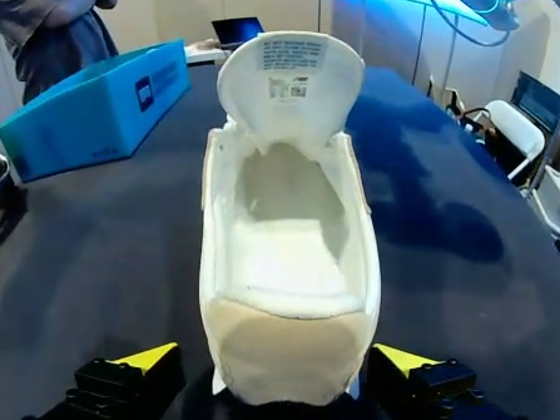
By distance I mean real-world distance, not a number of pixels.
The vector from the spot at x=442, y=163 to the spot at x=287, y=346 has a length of 396 mm.
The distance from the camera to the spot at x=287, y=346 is 66 mm.
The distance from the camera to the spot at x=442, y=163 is 351 mm.
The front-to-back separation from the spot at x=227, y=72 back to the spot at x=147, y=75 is 265 mm.
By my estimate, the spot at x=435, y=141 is 409 mm from the camera.
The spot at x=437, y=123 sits 478 mm from the camera.
